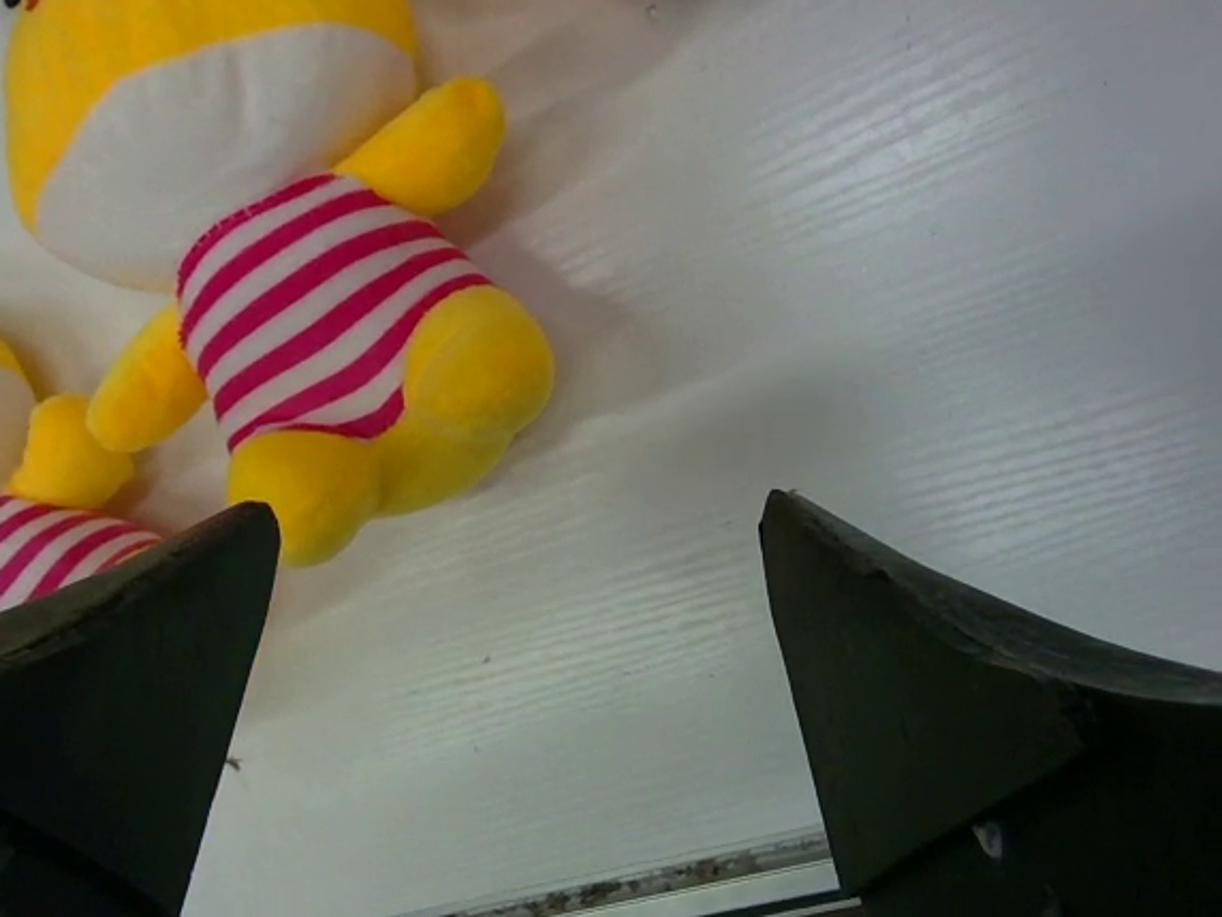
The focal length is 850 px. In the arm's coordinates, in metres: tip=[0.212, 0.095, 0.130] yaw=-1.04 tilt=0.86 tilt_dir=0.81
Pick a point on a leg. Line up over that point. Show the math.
Leg: at (317, 477)
Where the gripper would land: (642, 454)
Offset right in the picture: about -0.062 m
Offset up in the picture: about 0.001 m
Picture right, in the arm's axes = (cos(yaw), sin(yaw)) = (cos(-1.04), sin(-1.04)) = (0.506, -0.862)
Picture up, in the arm's axes = (-sin(yaw), cos(yaw)) = (0.862, 0.506)
Move = offset right * picture right + offset up * picture up = -0.062 * (0.506, -0.862) + 0.001 * (0.862, 0.506) = (-0.031, 0.054) m
New position = tip + move = (0.212, 0.095) + (-0.031, 0.054) = (0.181, 0.149) m
Length of the move = sqrt((-0.031)^2 + 0.054^2) = 0.062 m
Lined up before the move (within 0.02 m)? 0.062 >= 0.02, so no
